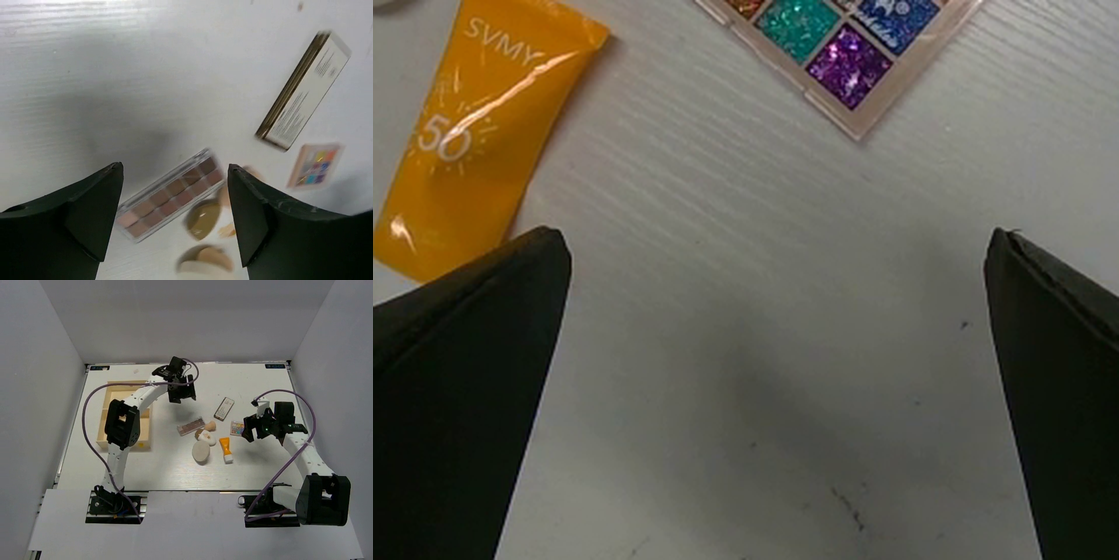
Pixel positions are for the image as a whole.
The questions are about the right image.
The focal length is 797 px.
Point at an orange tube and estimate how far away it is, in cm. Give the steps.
Position in the image: (485, 120)
Edge pixels: (423, 108), (534, 166)
Size in the image = √((534 - 423)² + (166 - 108)²) = 125 px
True size ≈ 3.4 cm
Depth = focal length × true size / size in the image = 797 × 3.4 / 125 = 21.7 cm
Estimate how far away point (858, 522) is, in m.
0.239
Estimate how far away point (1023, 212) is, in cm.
22.4
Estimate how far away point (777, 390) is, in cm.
23.8
